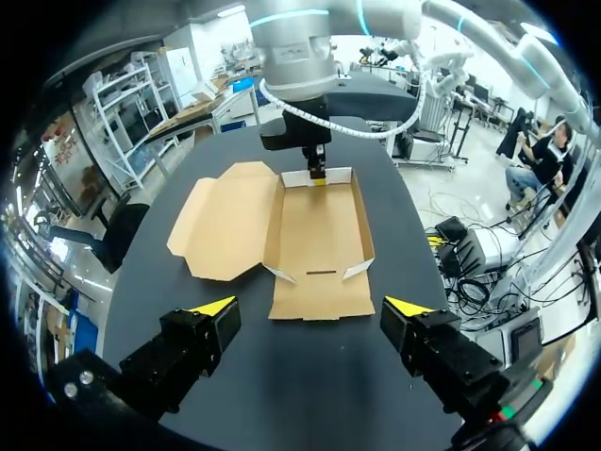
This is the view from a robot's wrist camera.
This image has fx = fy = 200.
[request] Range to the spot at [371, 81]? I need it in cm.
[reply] 117.5
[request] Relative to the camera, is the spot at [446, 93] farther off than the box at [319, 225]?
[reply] yes
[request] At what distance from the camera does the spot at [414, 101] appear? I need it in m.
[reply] 0.897
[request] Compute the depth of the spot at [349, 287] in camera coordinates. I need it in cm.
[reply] 27.1
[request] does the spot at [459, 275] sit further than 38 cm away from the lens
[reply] yes
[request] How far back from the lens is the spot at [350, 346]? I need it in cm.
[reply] 22.0
